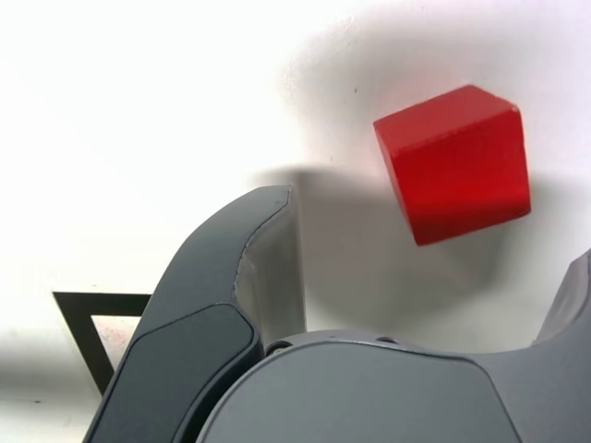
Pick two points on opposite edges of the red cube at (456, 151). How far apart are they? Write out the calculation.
Physical span ≈ 5.4 cm
Endpoints: (438, 96), (481, 227)
Span in the image = sqrt((481 - 438)^2 + (227 - 96)^2) = 138 px
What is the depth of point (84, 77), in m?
0.149
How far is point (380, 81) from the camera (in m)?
0.143
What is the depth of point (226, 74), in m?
0.145
